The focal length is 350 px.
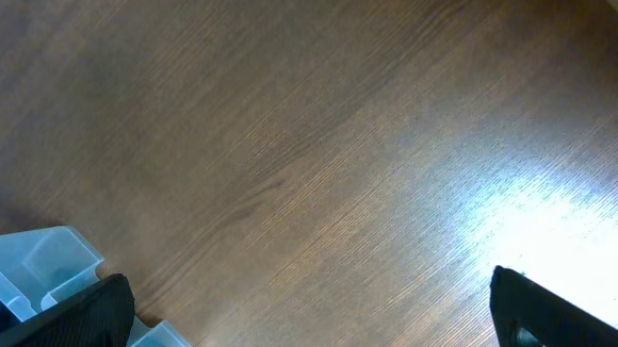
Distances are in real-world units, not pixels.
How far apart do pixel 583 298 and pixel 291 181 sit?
342mm

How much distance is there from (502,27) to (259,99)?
0.274 meters

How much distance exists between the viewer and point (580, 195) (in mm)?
379

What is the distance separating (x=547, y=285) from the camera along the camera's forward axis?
387 millimetres

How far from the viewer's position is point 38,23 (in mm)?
397

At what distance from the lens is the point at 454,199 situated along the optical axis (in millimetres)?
386

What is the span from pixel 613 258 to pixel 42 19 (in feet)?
2.309

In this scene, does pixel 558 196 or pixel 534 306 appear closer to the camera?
pixel 534 306

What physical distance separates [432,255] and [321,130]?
18.7 cm

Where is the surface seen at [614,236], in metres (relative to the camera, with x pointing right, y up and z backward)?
(0.326, -0.068, -0.381)

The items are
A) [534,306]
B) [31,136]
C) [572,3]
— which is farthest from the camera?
[31,136]

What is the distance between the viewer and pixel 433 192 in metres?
0.387

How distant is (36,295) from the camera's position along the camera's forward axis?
300mm

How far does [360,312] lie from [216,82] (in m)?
0.310

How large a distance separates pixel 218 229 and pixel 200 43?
8.52 inches

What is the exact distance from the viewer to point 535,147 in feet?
1.241

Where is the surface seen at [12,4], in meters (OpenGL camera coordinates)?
(-0.359, 0.204, -0.397)

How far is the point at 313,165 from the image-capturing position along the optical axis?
391 millimetres

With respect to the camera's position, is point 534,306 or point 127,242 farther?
point 127,242

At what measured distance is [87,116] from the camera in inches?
15.77

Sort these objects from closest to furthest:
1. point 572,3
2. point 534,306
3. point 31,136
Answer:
point 534,306
point 572,3
point 31,136

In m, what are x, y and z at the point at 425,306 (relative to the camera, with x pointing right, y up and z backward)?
(0.131, -0.149, -0.395)
